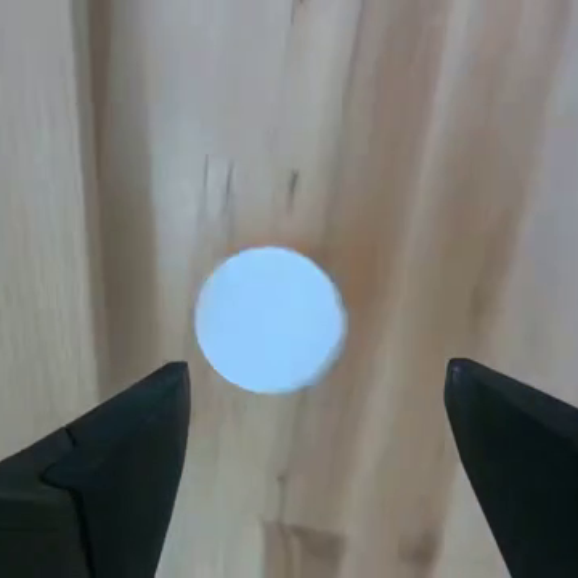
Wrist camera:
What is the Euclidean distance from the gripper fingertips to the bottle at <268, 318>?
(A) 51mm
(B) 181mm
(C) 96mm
(A) 51mm
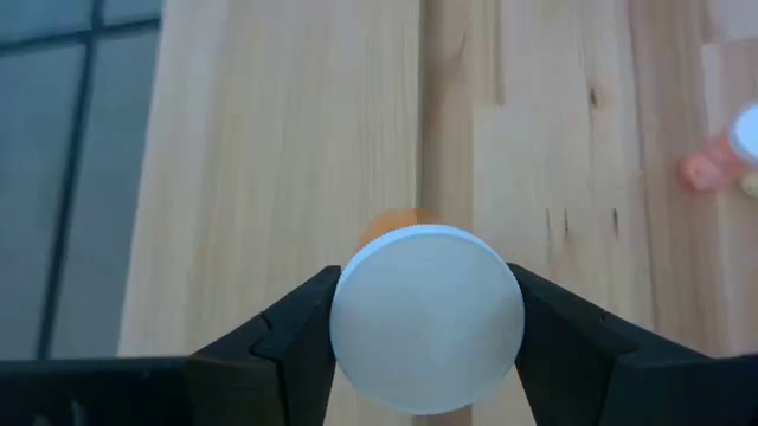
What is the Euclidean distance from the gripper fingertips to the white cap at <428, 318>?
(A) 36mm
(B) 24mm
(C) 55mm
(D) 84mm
(B) 24mm
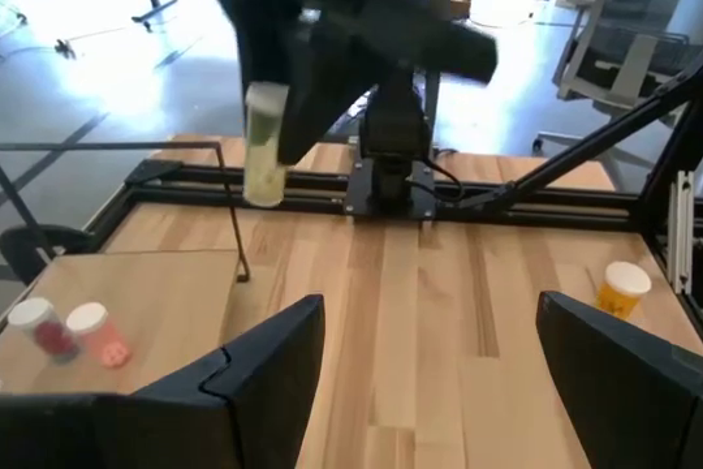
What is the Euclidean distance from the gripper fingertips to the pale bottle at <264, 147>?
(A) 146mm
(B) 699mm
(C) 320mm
(A) 146mm
